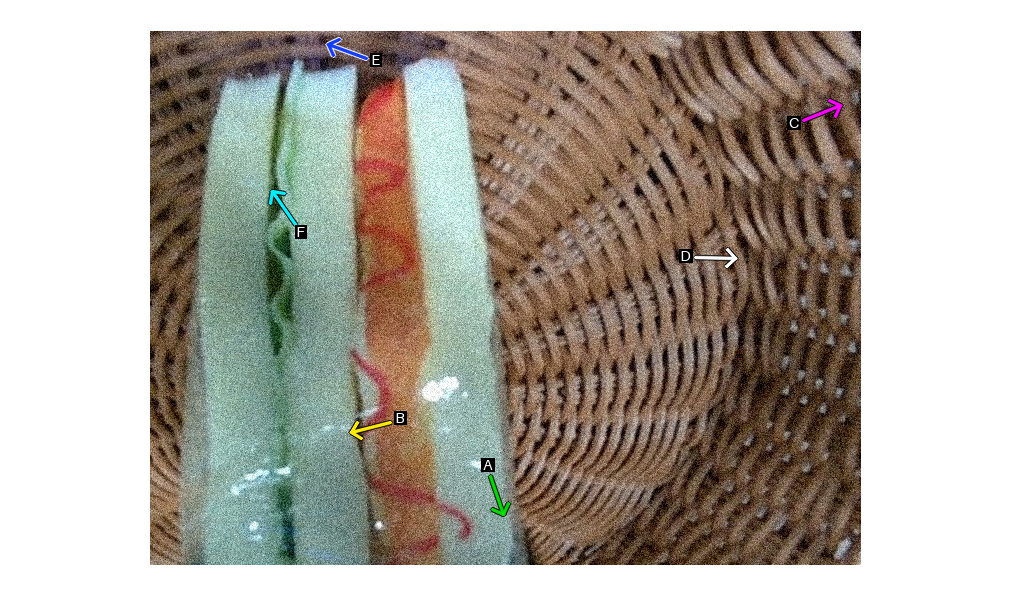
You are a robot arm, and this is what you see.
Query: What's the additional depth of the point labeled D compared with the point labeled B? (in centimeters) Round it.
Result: 7 cm
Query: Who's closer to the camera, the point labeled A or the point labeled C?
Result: the point labeled A
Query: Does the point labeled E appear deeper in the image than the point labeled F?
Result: yes
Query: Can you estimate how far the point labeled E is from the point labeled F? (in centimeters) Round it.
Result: 4 cm
